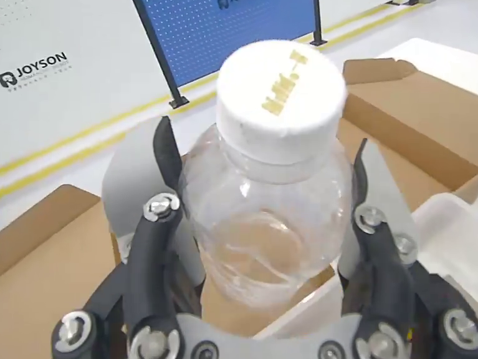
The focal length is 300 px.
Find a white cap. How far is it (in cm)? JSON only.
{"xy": [282, 95], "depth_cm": 7.9}
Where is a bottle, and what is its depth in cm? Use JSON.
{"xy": [267, 176], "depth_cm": 8.8}
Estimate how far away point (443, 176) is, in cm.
46.6
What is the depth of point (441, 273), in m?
0.371
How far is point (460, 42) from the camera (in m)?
2.698
